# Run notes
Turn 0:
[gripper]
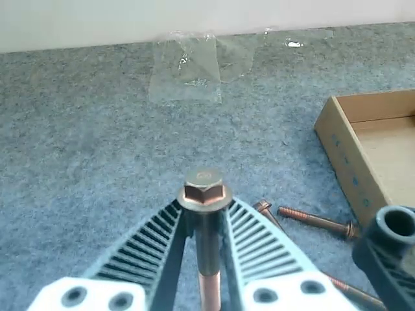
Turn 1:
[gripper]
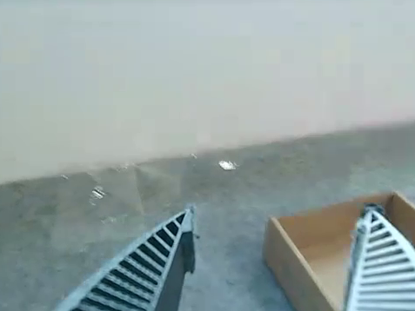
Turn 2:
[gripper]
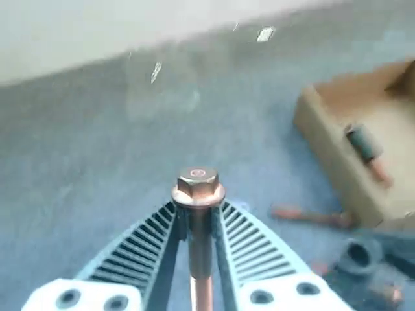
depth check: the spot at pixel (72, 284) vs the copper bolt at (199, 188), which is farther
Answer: the copper bolt at (199, 188)
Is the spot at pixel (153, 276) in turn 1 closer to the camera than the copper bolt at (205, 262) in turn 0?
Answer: yes
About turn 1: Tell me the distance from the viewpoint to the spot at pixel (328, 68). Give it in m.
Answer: about 0.558m
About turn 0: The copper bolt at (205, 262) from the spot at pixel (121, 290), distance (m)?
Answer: about 0.056m
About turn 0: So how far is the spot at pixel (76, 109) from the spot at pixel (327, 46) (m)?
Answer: about 0.378m
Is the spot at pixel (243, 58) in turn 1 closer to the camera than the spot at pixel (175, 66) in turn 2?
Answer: no
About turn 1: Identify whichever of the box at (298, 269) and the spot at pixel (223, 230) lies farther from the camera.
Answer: the spot at pixel (223, 230)
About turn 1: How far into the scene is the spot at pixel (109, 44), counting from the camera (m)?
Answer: about 0.437m
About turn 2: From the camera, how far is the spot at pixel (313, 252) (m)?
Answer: about 0.271m
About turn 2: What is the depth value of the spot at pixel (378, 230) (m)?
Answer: about 0.255m
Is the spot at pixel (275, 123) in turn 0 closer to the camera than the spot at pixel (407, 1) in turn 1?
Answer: yes
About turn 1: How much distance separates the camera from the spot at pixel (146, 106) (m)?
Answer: about 0.491m
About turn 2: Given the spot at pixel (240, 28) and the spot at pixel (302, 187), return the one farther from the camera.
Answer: the spot at pixel (240, 28)
